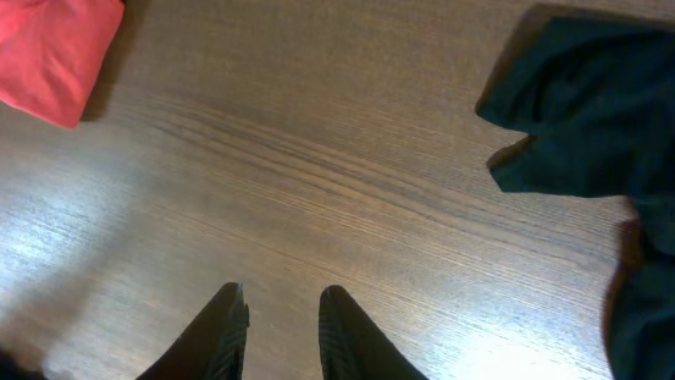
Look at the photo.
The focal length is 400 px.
Please say whether the cloth near (11, 1) lies to the right of the robot's hand. (yes/no)
No
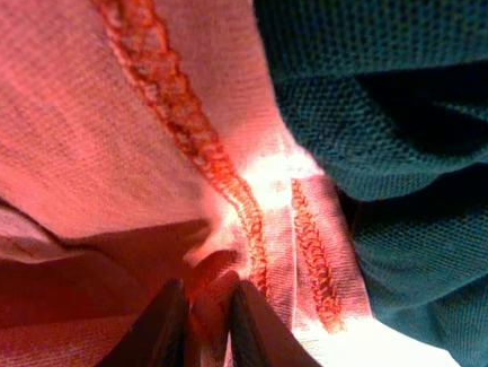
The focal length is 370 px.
Please say whether the fabric near (419, 47) lies to the right of the robot's hand. (yes/no)
Yes
